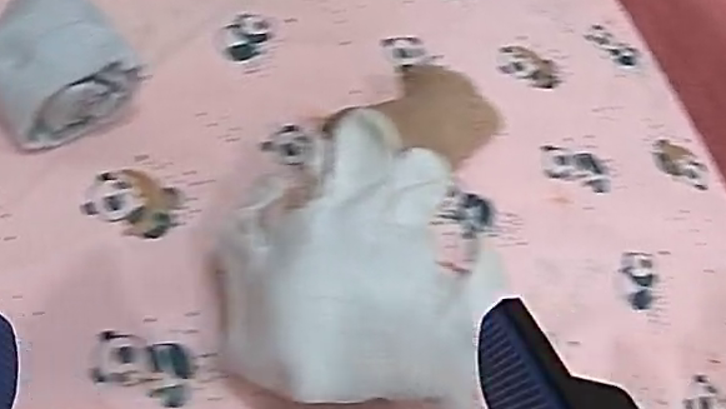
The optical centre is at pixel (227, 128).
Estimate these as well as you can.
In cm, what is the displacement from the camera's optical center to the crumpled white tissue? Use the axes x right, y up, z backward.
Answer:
3.3, -5.2, -23.3
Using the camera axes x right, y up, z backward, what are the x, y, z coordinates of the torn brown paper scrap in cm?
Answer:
8.4, 0.0, -31.4
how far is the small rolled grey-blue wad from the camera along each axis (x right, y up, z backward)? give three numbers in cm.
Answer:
-7.3, 1.6, -28.7
